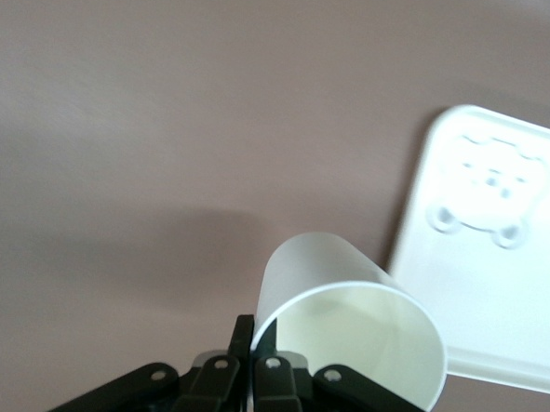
Is there a cream bear tray in this image? Return a boolean.
Answer:
true
